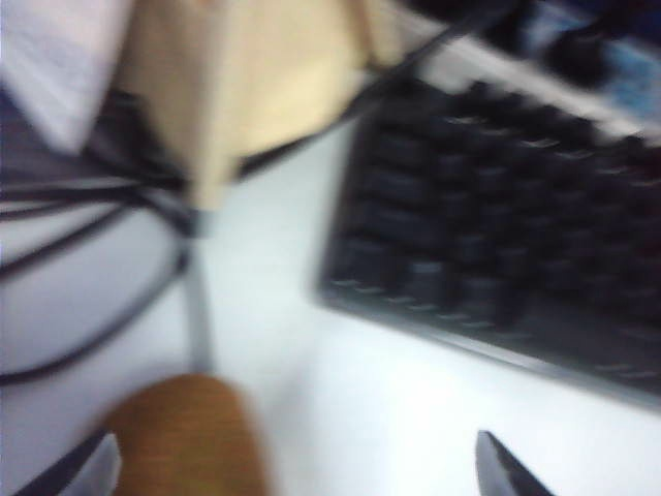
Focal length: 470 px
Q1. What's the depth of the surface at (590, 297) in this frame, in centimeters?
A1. 18.9 cm

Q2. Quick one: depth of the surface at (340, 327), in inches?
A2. 7.9 in

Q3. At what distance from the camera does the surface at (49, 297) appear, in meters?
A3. 0.183 m

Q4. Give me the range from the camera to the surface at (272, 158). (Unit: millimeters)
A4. 236 mm

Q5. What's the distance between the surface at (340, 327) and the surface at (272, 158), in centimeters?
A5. 9.3 cm

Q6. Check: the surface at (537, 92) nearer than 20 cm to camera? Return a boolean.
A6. False

